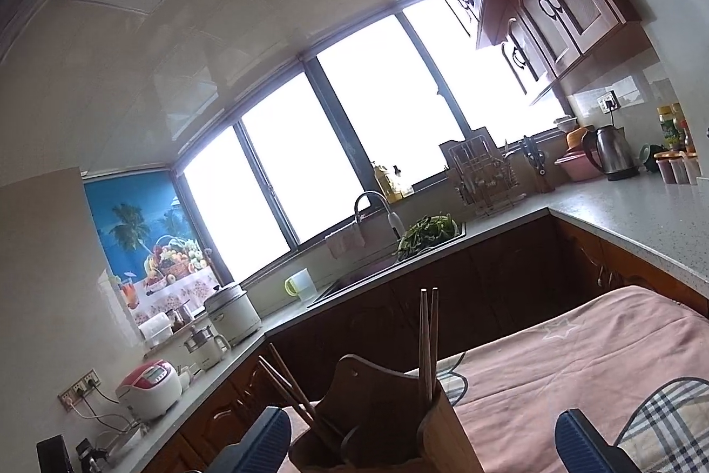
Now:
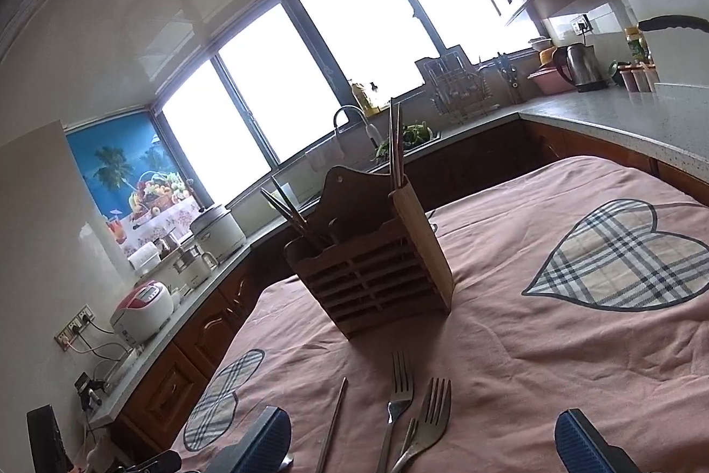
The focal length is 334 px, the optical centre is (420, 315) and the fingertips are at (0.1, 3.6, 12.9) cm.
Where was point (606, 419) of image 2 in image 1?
out of view
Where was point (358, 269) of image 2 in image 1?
out of view
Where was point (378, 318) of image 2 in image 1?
out of view
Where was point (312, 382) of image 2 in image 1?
out of view
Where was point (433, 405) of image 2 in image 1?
out of view
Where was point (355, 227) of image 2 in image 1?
[371, 434]
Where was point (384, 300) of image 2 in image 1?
out of view
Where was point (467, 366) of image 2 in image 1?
out of view
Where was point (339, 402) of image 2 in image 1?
out of view
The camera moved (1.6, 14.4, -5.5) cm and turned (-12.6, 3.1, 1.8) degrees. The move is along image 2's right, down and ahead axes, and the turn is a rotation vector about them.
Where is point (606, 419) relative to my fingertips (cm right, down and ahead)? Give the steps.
Same point in image 1: out of view, so can't triangulate
Estimated depth: about 17.5 cm
Right of the camera: about 11.4 cm
Down from the camera: about 6.4 cm
From the fingertips = (right, down, depth) - fingertips = (11.4, 6.4, 17.5) - (0.1, 3.6, 12.9) = (11.3, 2.8, 4.6) cm
Would the fingertips close on that exact spot? no
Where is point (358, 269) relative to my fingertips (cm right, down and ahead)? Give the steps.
Same point in image 1: out of view, so can't triangulate
Estimated depth: about 34.7 cm
Right of the camera: about -6.6 cm
Down from the camera: about -4.9 cm
From the fingertips = (right, down, depth) - fingertips = (-6.6, -4.9, 34.7) - (0.1, 3.6, 12.9) = (-6.7, -8.5, 21.8) cm
Would the fingertips close on that exact spot? no
